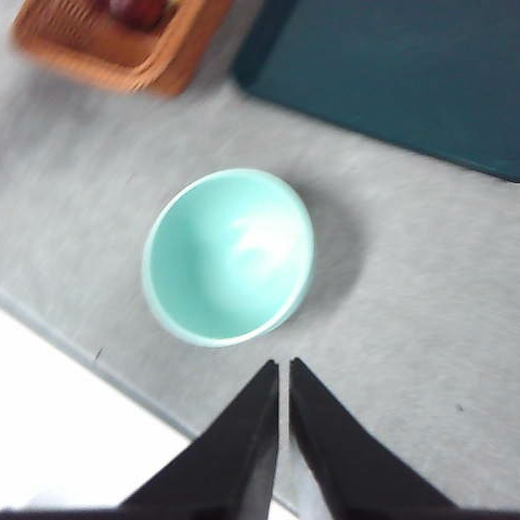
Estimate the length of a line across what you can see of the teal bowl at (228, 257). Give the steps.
True size ≈ 12.6 cm
Edge pixels: (143, 291), (311, 224)
Size in the image = √((311 − 143)² + (291 − 224)²) = 181 px
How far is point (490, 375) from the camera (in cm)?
29.7
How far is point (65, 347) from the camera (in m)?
0.410
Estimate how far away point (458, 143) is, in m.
0.340
